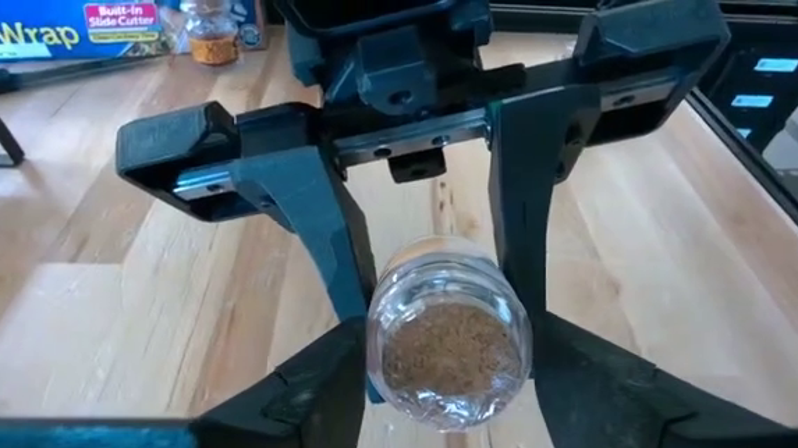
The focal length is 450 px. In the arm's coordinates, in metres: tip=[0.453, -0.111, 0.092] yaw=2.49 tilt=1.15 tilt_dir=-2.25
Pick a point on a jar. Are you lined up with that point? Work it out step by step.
Jar: pixel (449, 327)
Where the gripper would land if lowered vertically: (445, 332)
Offset right in the image ~ 0.000 m
Offset up in the image ~ -0.008 m
Image right, in the arm's axes = (cos(yaw), sin(yaw)) = (cos(2.49), sin(2.49)) = (-0.795, 0.606)
Image up, in the arm's axes = (-sin(yaw), cos(yaw)) = (-0.606, -0.795)
Move = offset right * image right + offset up * image up = 0.000 * (-0.795, 0.606) + (-0.008) * (-0.606, -0.795) = (0.005, 0.006) m
New position = tip + move = (0.453, -0.111) + (0.005, 0.006) = (0.458, -0.105) m
Distance to move = sqrt(0.005**2 + 0.006**2) = 0.008 m
Lined up (within 0.02 m)? 0.008 < 0.02, so yes
